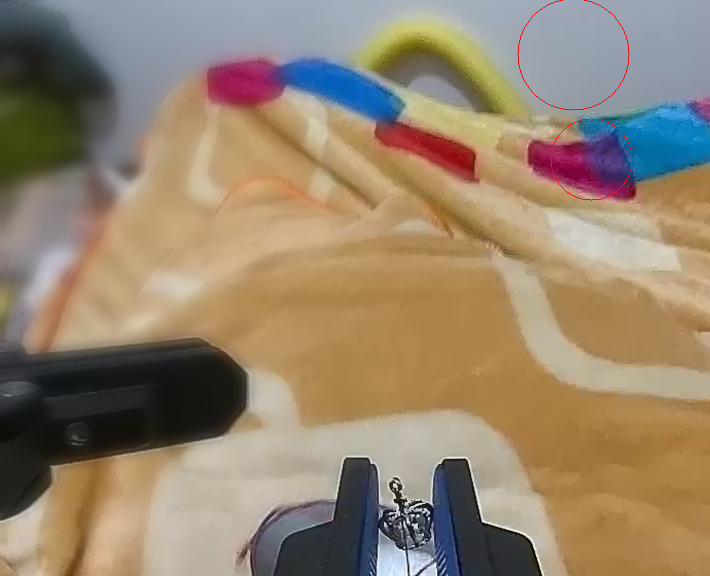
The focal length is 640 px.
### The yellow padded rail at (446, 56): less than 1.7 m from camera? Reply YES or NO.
YES

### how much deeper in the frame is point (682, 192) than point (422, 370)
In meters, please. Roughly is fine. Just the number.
0.26

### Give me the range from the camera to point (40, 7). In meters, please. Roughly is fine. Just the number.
1.42

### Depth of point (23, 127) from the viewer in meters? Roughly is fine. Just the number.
1.50

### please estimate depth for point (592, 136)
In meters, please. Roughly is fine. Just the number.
0.66

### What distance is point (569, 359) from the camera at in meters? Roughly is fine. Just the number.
0.28

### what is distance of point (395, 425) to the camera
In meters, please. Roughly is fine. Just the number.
0.27

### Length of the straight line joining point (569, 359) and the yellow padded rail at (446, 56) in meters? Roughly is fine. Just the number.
1.14

